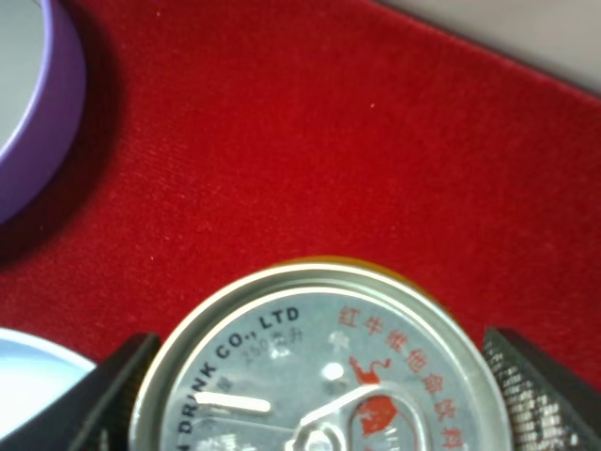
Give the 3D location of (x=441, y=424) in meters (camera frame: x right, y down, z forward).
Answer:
(0.023, 0.033, 0.096)

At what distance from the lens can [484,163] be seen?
0.232m

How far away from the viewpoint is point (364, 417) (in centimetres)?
9.7

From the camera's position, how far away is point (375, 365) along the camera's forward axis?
0.321 feet

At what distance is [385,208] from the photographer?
0.231 m

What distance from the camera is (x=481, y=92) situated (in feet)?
0.783

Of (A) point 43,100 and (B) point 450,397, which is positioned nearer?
(B) point 450,397

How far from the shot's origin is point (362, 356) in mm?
98

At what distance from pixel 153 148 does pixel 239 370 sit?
16.5cm

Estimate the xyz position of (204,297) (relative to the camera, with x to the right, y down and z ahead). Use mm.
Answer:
(-39, 28, 228)

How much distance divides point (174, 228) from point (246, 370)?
0.145m

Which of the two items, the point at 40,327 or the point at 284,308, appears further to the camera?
the point at 40,327

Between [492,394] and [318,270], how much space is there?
0.116 ft

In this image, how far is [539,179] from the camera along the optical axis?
22.9cm

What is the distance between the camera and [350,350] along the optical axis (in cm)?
9.8

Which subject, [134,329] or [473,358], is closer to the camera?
[473,358]

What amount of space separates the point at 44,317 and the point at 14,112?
0.294 feet
